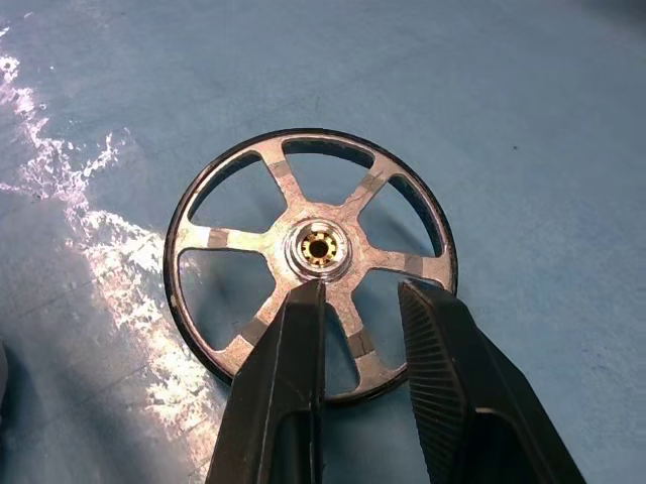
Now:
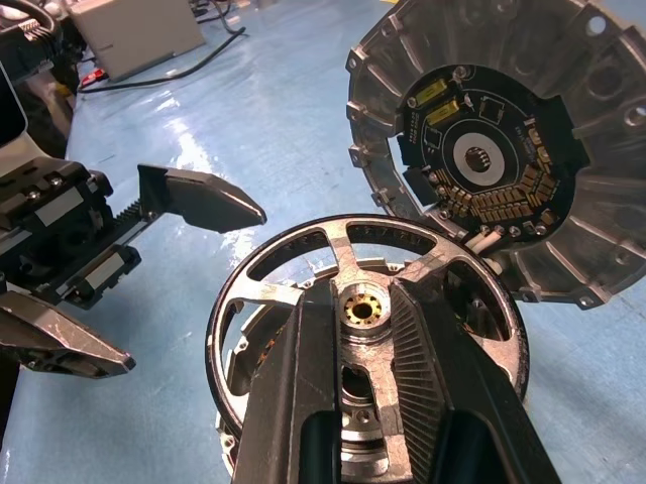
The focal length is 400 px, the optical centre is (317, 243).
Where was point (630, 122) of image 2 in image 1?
out of view
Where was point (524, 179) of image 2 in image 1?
out of view
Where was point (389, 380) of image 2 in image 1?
moved
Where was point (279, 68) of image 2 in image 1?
out of view
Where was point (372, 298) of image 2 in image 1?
moved
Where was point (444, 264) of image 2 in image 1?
moved
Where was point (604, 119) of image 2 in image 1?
out of view
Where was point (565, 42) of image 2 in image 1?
out of view
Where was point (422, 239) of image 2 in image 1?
moved
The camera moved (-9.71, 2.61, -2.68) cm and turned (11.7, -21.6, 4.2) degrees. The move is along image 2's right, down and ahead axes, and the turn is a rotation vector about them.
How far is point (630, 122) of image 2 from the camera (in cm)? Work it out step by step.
Match in image 1: out of view, so can't triangulate
Depth ≈ 7.3 cm
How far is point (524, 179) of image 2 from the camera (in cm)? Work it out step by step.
Match in image 1: out of view, so can't triangulate
Depth ≈ 10.1 cm
